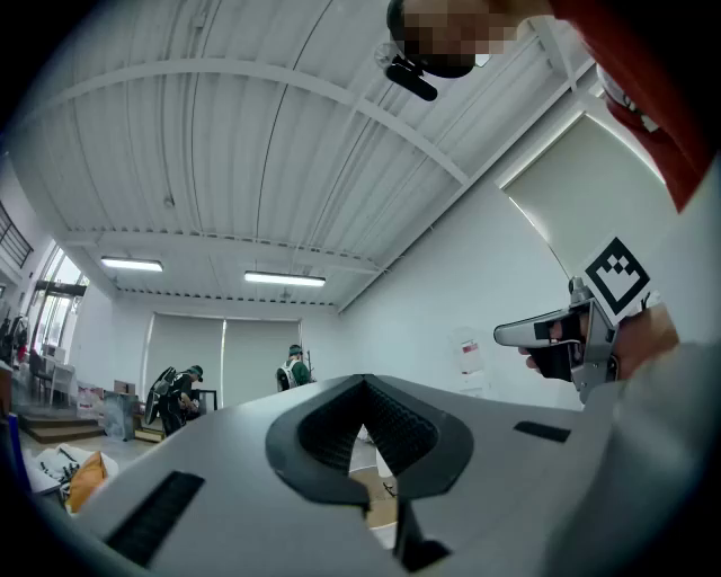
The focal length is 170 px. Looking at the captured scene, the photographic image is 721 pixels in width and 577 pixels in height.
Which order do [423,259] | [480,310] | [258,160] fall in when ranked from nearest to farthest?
1. [258,160]
2. [480,310]
3. [423,259]

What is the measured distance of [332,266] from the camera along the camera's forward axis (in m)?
2.599

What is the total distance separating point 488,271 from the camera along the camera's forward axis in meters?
1.570

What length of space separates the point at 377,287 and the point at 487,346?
2.131 meters

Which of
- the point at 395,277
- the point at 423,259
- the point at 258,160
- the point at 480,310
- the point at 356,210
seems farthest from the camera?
the point at 395,277

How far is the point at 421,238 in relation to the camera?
241.2 cm

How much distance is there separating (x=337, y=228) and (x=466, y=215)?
5.494 ft

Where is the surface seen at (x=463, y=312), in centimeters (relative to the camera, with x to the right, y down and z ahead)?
(118.7, 21.6, 178.7)

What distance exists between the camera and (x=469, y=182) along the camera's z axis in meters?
1.572

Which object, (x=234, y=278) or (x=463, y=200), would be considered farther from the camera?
(x=234, y=278)

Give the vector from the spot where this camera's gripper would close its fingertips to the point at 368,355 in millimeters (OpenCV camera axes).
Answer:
(167, 1191, 3218)

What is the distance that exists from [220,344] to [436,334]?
4153 mm

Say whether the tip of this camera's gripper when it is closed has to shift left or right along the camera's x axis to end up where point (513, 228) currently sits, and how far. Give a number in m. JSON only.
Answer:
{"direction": "right", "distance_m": 1.551}

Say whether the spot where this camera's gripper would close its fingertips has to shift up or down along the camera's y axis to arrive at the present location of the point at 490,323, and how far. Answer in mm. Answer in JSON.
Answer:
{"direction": "down", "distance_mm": 257}

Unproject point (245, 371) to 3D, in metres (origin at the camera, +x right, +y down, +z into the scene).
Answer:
(-2.443, 1.645, 3.048)

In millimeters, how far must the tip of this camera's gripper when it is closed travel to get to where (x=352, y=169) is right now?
1951

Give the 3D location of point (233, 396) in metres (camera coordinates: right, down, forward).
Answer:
(-2.586, 2.095, 2.717)

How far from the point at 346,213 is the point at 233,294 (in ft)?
9.573

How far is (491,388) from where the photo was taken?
4.099 feet

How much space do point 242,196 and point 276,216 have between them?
45.7 cm

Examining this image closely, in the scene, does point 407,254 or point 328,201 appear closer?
point 328,201

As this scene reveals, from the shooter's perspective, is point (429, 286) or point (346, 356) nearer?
point (429, 286)

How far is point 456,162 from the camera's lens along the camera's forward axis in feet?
5.015

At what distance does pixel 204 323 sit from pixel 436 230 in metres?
4.828

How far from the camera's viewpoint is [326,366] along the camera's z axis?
3.747 meters

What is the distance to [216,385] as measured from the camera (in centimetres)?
262.6

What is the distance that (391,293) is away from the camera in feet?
9.594
